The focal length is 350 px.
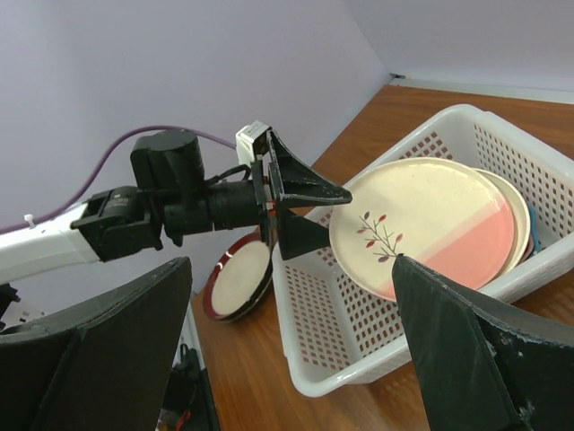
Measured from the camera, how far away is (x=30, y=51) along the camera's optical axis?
60.3 centimetres

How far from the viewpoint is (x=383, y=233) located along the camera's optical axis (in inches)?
17.77

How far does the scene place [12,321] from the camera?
454mm

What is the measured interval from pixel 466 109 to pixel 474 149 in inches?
2.20

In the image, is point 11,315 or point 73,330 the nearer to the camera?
point 73,330

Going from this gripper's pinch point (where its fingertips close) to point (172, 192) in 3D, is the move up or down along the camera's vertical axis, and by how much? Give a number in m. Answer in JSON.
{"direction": "up", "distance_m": 0.048}

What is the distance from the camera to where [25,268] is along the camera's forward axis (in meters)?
0.396

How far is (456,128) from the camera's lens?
46.6cm

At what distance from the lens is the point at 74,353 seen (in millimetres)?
71

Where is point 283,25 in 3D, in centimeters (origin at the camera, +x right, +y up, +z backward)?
(-2.2, 40.9, -73.4)

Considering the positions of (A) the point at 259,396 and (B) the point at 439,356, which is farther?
(A) the point at 259,396

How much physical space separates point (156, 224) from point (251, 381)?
0.330m

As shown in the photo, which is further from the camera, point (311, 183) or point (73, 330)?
point (311, 183)

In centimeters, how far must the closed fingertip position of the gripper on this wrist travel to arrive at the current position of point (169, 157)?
25.0

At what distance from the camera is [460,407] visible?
8.9cm

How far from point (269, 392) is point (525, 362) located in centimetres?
53.7

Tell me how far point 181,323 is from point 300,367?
29.1cm

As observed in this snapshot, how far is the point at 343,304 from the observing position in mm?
532

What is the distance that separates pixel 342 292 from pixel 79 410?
0.494m

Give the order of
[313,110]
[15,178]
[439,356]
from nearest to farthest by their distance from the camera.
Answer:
[439,356]
[15,178]
[313,110]

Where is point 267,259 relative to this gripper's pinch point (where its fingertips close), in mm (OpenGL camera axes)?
(-51, -58, -556)

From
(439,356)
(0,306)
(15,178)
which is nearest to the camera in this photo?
(439,356)

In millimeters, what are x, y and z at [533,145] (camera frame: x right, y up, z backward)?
(241, 76, -351)

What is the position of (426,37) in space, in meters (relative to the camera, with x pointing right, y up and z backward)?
(0.247, 0.343, -0.652)

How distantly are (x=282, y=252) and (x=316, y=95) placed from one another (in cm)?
49.9

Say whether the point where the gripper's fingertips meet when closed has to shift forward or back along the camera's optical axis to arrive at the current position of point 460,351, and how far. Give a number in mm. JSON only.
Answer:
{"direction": "back", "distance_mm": 60}

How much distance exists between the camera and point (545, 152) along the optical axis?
1.111ft
